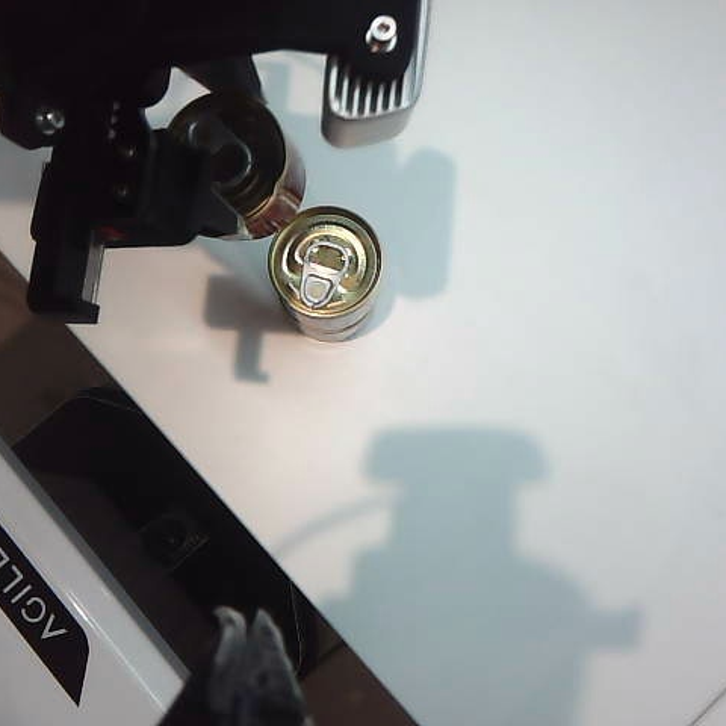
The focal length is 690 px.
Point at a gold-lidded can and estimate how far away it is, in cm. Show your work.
Pixel: (325, 256)
Edges: (269, 258), (377, 286)
Size in pixels = sqrt((377 - 269)^2 + (286 - 258)^2) = 112 px
Actual size ≈ 5.3 cm
Distance from the camera = focal length * actual size / size in pixels = 690 * 5.3 / 112 = 32.7 cm
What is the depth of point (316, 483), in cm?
38.1
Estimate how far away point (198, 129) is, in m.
0.274
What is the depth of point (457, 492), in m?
0.376
